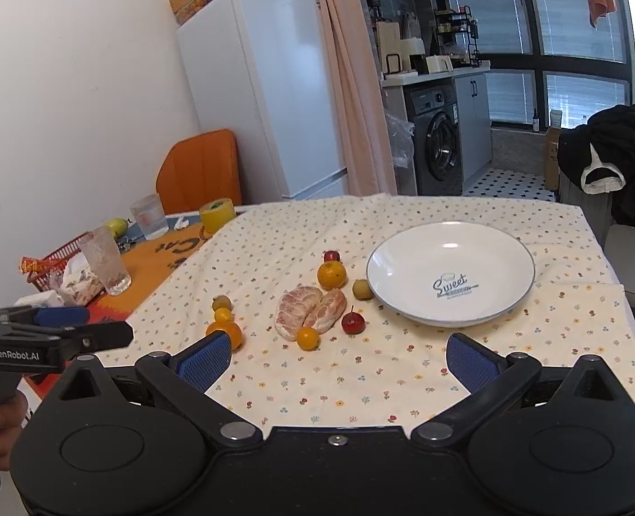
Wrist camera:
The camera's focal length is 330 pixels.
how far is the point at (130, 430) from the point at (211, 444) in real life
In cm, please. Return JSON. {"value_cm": 1.6}
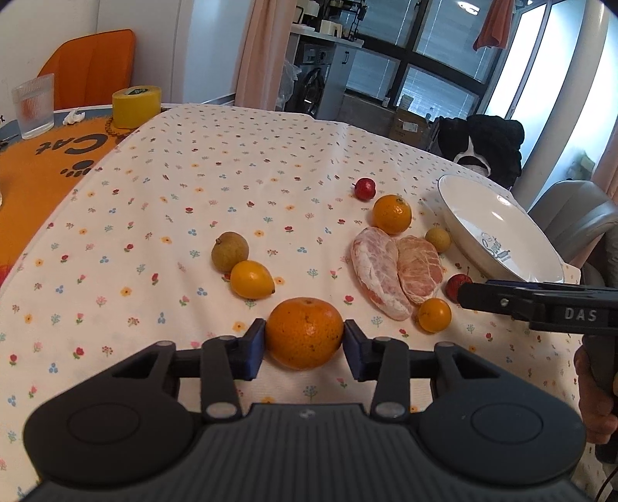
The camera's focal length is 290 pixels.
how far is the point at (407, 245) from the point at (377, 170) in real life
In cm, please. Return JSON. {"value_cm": 16.7}
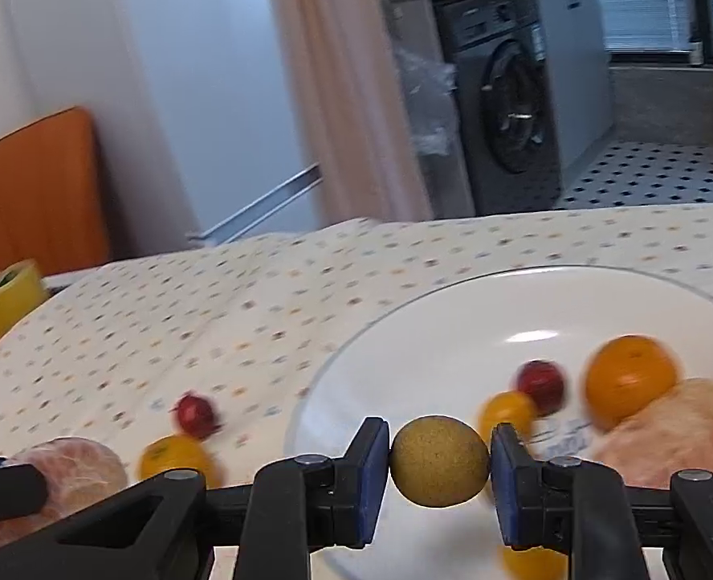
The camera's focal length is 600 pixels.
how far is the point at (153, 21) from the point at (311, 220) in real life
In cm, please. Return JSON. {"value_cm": 54.6}
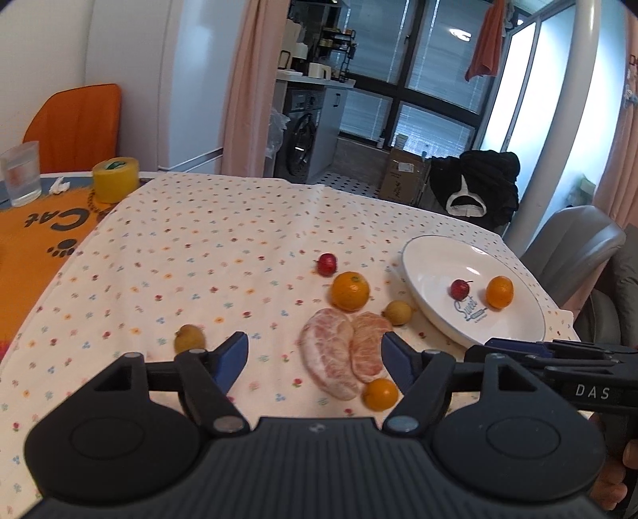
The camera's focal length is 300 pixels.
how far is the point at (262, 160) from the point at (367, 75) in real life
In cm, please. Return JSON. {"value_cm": 185.6}
